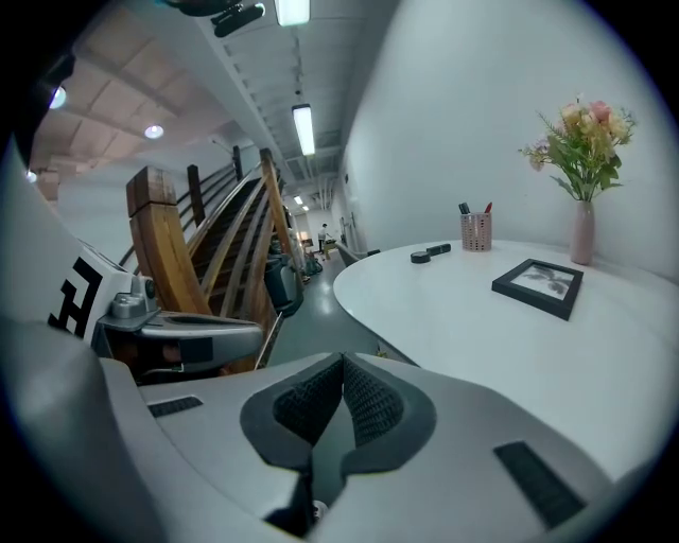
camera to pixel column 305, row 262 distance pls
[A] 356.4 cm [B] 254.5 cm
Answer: A
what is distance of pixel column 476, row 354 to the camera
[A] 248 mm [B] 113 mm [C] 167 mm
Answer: B
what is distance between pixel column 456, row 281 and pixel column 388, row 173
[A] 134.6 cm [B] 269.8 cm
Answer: A
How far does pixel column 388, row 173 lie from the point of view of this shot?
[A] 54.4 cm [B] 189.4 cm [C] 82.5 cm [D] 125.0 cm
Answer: D
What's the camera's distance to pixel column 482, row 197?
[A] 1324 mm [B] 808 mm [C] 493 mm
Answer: C
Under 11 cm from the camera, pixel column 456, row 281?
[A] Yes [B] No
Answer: B
